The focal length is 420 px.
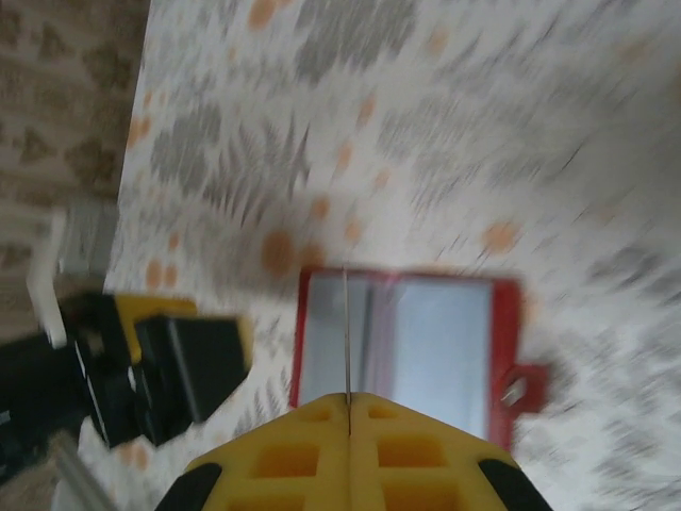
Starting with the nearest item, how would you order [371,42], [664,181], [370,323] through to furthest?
[664,181]
[370,323]
[371,42]

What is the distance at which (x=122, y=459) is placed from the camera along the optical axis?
48.4 centimetres

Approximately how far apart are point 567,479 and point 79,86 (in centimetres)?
71.2

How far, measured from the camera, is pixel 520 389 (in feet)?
0.670

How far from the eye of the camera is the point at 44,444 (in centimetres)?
20.9

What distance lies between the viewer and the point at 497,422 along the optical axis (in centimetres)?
21.1

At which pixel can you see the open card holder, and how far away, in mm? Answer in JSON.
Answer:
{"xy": [426, 341], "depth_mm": 244}

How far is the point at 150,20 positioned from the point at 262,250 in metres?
0.434

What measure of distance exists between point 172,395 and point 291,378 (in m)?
0.116

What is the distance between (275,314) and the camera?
0.335 metres

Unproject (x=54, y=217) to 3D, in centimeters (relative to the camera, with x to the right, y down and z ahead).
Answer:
(-15.3, -2.0, 21.7)

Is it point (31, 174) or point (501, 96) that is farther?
point (31, 174)

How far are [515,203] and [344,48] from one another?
0.185 metres

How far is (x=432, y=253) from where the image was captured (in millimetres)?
248

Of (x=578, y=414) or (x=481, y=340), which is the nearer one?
(x=578, y=414)

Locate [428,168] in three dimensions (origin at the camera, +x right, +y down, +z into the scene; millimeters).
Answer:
(52, -53, 256)

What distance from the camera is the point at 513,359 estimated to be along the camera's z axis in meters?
0.211

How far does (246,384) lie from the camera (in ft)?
1.146
